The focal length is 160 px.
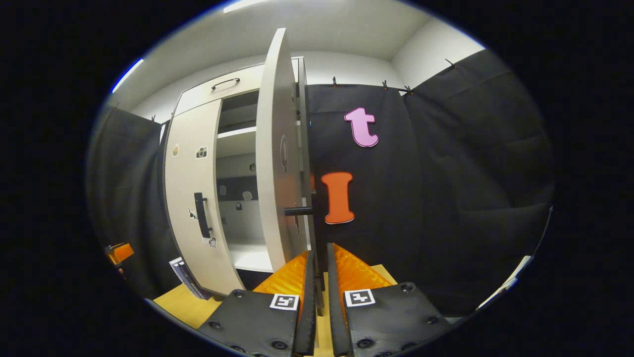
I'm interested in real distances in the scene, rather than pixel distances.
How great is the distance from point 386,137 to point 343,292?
99.7 centimetres

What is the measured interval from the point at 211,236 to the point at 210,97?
0.551 metres

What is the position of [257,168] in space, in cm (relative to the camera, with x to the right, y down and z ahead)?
(-6.0, -1.6, 14.7)

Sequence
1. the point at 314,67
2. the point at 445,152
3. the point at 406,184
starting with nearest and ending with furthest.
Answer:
the point at 445,152, the point at 406,184, the point at 314,67

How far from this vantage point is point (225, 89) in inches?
15.93

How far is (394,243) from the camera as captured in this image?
86.4cm

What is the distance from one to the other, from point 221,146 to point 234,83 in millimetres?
276

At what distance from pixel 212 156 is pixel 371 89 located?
3.670 ft

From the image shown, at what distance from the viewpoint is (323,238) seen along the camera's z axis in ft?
3.028

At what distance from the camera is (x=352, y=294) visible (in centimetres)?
6.1

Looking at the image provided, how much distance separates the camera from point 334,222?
909mm

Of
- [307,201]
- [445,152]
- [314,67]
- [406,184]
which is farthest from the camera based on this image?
[314,67]

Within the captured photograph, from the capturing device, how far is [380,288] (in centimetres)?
6.3

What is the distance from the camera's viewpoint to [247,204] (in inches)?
27.94

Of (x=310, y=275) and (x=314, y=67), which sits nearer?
(x=310, y=275)

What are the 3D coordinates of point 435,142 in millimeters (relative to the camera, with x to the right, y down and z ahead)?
(683, -266, 716)

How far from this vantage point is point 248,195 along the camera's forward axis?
71.0cm

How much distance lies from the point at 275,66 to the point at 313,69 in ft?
6.526

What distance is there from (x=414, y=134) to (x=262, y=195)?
1.048 meters

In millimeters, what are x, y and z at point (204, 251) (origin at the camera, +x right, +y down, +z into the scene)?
(-396, 274, 399)

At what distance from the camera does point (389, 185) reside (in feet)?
2.888

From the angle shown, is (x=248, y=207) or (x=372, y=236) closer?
(x=248, y=207)
